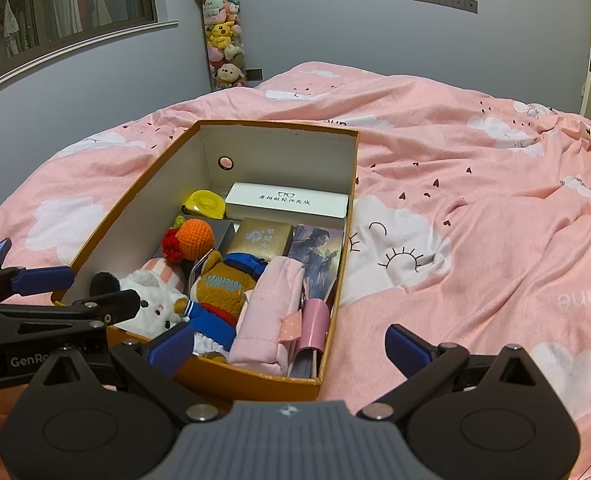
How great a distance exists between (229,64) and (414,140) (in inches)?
73.62

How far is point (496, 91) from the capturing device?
148.0 cm

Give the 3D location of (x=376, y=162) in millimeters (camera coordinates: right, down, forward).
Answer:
(142, -138, 505)

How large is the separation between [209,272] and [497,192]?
0.45 m

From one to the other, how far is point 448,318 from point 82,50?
170.0 cm

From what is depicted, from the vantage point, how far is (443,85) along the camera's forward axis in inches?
24.53

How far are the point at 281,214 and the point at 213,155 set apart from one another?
141 millimetres

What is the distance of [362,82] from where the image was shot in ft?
2.44

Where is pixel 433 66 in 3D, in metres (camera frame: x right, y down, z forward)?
(0.903, -1.144, 1.567)

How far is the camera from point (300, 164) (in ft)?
1.29

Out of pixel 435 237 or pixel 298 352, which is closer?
pixel 298 352

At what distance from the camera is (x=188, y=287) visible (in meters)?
0.27

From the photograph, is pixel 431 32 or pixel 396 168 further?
pixel 431 32

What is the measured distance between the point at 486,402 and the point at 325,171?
365 mm

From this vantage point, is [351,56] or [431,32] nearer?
[431,32]

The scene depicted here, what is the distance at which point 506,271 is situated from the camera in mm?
272

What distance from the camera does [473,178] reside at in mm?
434

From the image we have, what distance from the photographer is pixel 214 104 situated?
2.169ft

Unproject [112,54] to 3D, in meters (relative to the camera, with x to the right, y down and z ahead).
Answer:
(-0.950, -0.993, 1.133)

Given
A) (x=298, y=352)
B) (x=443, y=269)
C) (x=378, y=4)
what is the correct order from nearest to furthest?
(x=298, y=352) → (x=443, y=269) → (x=378, y=4)

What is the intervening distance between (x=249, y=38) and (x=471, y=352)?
2.29m

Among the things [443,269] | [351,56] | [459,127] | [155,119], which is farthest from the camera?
[351,56]

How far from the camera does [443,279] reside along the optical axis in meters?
0.32
